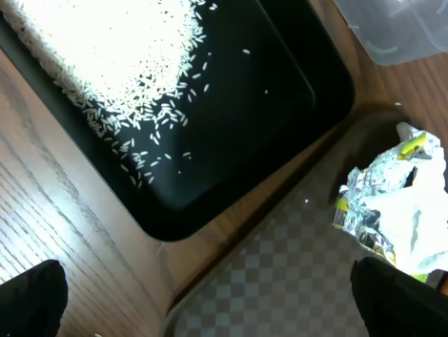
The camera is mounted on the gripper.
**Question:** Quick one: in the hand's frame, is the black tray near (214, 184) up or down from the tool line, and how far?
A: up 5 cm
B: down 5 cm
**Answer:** B

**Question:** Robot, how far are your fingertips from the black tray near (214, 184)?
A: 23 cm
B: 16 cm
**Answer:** B

